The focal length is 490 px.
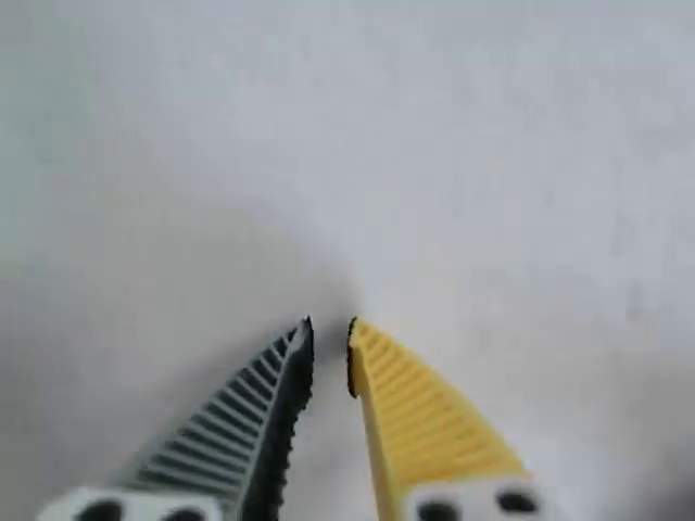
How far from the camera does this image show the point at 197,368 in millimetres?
142

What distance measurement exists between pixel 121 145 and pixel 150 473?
0.090m

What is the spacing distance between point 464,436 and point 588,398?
2.73 inches

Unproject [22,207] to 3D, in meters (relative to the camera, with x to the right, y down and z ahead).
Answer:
(-0.090, -0.015, 0.136)

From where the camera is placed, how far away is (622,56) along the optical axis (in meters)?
0.132

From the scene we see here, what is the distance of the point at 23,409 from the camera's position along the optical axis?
143mm

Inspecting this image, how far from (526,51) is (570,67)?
1.3 centimetres

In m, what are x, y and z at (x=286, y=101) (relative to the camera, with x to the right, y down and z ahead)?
(-0.016, -0.043, 0.134)

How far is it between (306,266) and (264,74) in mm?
54

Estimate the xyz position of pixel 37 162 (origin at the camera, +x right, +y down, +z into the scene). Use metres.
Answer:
(-0.085, -0.027, 0.136)

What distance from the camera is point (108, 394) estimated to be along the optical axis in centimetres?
14.3

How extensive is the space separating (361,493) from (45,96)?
143 millimetres

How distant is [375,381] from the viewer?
106mm

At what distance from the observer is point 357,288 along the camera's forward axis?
0.456 feet

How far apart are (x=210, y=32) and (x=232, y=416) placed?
10.0 cm

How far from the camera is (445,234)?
137 mm

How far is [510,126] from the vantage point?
13.4cm

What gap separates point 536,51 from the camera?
0.433 feet
